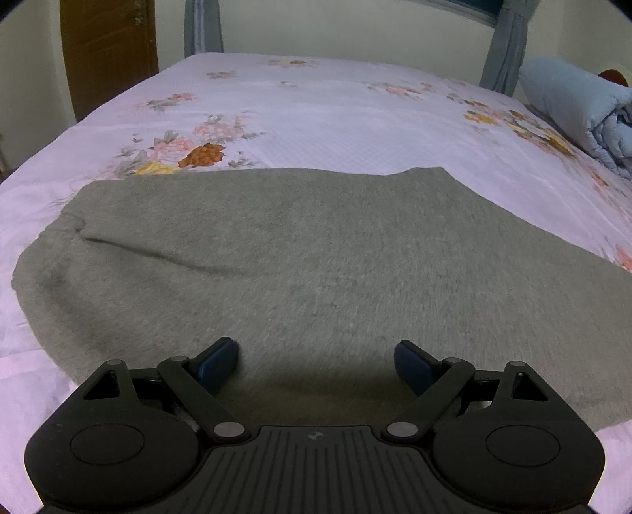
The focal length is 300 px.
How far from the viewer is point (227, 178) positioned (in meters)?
0.23

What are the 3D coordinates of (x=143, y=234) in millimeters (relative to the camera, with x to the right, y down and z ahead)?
(-116, -28, 171)

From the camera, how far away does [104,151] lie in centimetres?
32.9

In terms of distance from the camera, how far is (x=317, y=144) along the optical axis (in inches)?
13.30

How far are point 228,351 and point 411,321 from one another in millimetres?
103

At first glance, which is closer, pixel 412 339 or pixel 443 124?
pixel 412 339

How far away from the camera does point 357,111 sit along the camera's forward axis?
0.43 m

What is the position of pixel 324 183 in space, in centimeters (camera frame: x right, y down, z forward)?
(0.7, -7.9, 24.2)

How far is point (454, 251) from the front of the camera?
0.674ft

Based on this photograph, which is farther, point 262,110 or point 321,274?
point 262,110

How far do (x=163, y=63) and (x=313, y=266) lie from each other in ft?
6.08

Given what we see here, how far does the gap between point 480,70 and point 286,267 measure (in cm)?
187.6

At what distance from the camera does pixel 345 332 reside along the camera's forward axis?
6.13 inches

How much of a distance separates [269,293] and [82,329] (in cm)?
12.0

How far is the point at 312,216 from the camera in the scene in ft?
0.70

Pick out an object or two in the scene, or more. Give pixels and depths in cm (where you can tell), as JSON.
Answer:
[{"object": "brown door", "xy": [106, 51]}, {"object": "pink flowered bedsheet", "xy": [336, 114], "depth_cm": 41.6}]

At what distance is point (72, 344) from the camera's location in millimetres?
128

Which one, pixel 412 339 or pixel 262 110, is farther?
pixel 262 110
